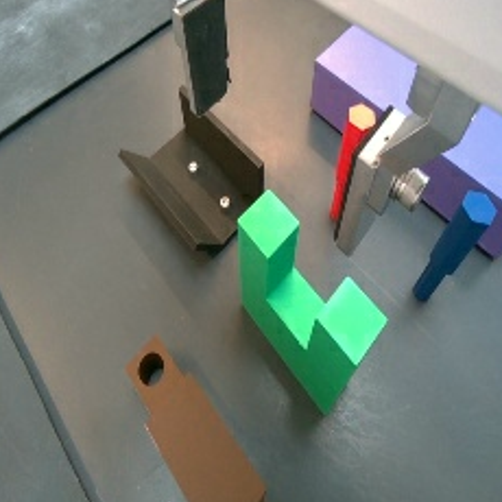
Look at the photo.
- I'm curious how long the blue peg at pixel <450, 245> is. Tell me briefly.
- 3.8 inches.
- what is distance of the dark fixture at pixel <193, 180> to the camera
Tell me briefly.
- Around 14.3 inches.
